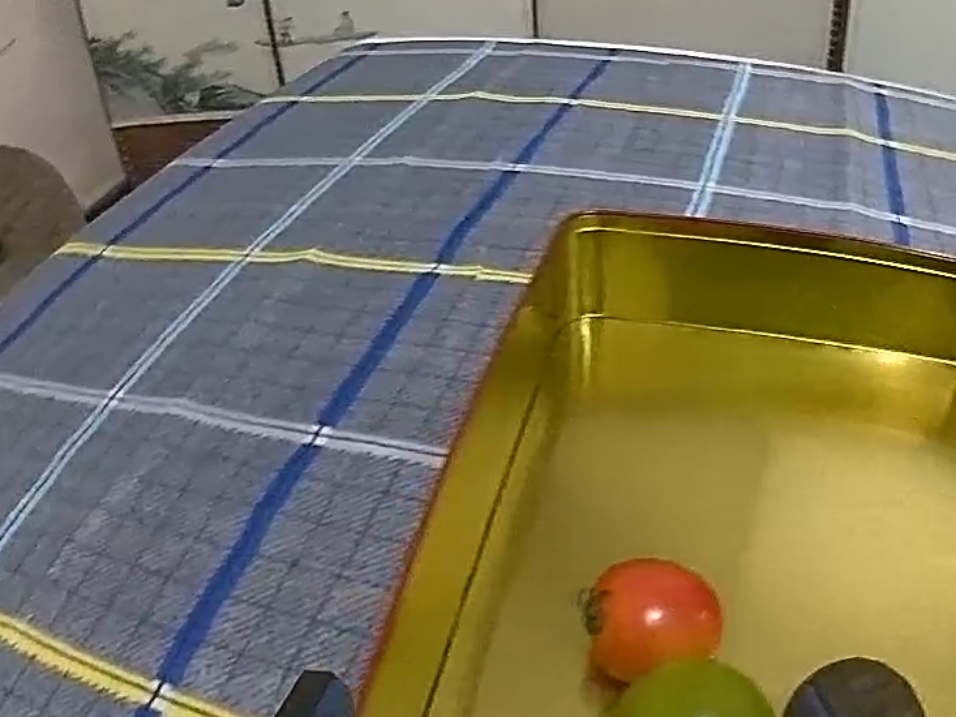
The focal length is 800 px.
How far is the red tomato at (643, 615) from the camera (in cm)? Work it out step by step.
True size ~ 3.3 cm
Edges: (589, 634), (715, 592)
Size in the image = sqrt((715 - 589)**2 + (634 - 592)**2) = 133 px
Depth = focal length * true size / size in the image = 800 * 3.3 / 133 = 19.8 cm
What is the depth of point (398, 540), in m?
0.242
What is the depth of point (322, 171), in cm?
43.1
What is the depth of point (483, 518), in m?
0.230
